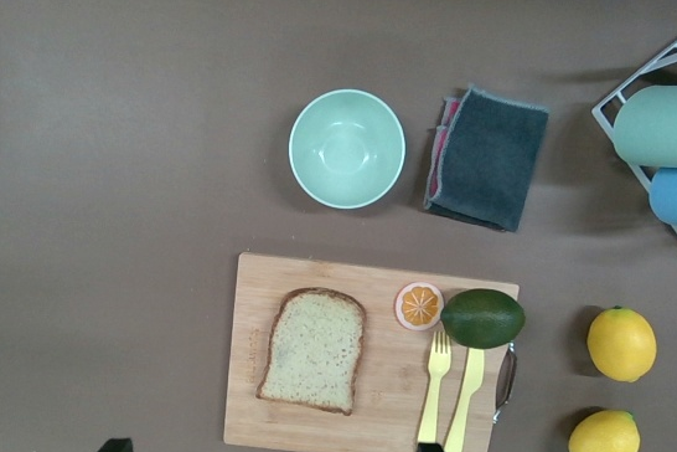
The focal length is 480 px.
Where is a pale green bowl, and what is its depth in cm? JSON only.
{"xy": [347, 147], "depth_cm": 53.0}
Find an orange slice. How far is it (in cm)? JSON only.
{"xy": [419, 301], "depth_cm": 55.6}
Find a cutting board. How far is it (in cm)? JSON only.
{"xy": [380, 431], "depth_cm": 58.9}
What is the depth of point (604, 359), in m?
0.547
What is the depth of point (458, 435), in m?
0.584
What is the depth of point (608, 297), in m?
0.574
